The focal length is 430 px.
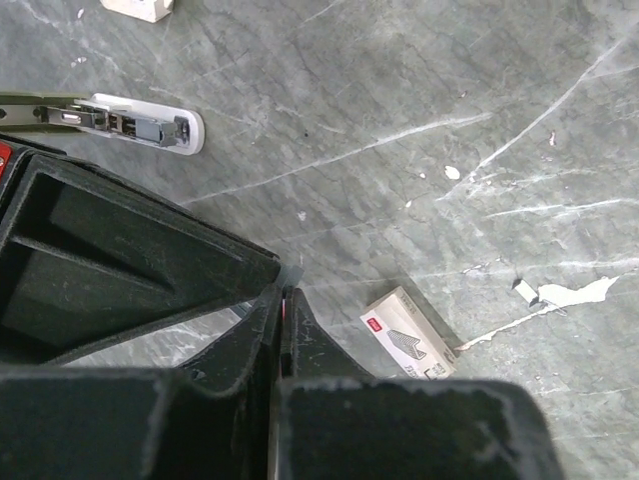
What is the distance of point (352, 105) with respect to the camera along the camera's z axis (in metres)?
0.238

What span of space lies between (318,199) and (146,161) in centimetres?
14.7

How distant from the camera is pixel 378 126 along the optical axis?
23.5cm

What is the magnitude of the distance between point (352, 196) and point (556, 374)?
0.144 metres

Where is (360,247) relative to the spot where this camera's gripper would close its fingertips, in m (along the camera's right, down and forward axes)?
(0.036, -0.014, 0.111)

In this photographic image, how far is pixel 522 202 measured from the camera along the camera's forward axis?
0.700 feet

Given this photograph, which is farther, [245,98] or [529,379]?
[245,98]

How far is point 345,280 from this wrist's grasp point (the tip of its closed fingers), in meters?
0.126

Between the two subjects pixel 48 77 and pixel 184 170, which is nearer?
pixel 184 170

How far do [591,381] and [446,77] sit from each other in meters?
0.170

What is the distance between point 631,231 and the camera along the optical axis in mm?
197

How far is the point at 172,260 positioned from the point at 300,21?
0.542ft

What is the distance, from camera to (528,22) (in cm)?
19.2

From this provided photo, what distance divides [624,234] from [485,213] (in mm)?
60

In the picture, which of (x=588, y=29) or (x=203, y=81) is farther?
(x=203, y=81)

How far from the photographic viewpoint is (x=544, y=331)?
226mm

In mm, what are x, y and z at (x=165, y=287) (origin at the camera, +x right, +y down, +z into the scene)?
(-51, 16, 140)

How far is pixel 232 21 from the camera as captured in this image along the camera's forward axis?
25.6 centimetres

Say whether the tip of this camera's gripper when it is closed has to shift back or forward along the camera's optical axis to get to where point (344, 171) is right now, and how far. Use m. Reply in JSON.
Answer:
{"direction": "forward", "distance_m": 0.102}

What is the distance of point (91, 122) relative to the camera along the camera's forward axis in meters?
0.286

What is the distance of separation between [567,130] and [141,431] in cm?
21.6

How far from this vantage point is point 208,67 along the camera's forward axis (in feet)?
0.897

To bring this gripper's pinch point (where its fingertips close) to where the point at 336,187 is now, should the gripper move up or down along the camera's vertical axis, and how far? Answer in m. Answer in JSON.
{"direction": "up", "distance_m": 0.049}

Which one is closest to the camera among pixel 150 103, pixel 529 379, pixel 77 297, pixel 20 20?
pixel 77 297

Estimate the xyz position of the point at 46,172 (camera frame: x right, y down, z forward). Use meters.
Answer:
(-0.079, -0.019, 0.120)

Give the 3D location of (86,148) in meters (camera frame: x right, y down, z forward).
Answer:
(-0.194, -0.076, 0.350)

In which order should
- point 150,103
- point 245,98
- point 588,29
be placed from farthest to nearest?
point 150,103 → point 245,98 → point 588,29
